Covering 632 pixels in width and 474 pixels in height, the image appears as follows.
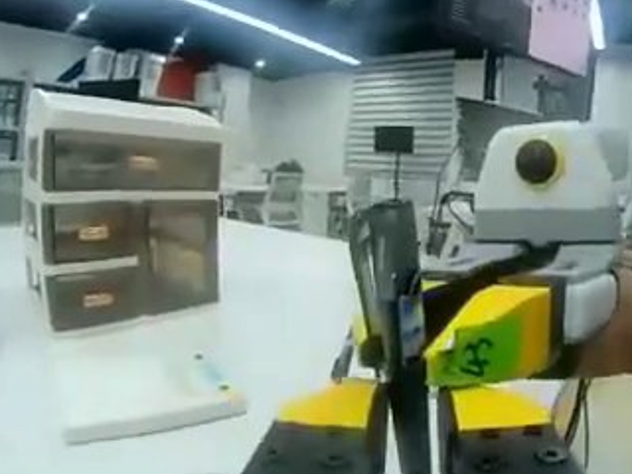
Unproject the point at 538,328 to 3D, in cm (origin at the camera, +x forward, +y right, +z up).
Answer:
(10.9, 6.4, -2.9)

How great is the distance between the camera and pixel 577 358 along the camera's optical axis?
7.69 inches

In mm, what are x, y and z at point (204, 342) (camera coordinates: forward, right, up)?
(413, -118, -109)

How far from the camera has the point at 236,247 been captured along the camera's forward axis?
0.912 meters

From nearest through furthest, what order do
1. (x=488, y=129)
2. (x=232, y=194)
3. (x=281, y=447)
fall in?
(x=281, y=447) → (x=488, y=129) → (x=232, y=194)

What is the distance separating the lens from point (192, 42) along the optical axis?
5.095m

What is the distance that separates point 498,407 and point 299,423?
0.150 ft

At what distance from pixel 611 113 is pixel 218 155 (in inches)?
192.72

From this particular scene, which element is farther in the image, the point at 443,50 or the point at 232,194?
the point at 443,50

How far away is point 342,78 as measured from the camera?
557.1 centimetres

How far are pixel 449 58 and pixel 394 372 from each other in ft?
18.296

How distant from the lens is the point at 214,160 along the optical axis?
0.488 m

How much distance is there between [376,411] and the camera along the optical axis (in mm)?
97

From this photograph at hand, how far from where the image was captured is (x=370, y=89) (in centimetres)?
540.8

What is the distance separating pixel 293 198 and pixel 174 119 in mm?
3778

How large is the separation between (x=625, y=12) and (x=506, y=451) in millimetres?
4627

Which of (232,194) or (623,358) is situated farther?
(232,194)

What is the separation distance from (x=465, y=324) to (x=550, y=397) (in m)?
0.269

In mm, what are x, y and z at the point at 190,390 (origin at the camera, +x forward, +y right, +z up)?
(290, -98, -115)

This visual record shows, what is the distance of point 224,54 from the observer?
5539 millimetres

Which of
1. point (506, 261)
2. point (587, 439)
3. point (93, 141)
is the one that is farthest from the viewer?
point (587, 439)

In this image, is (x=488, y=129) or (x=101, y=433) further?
(x=488, y=129)

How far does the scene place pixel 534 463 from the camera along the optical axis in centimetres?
6.1
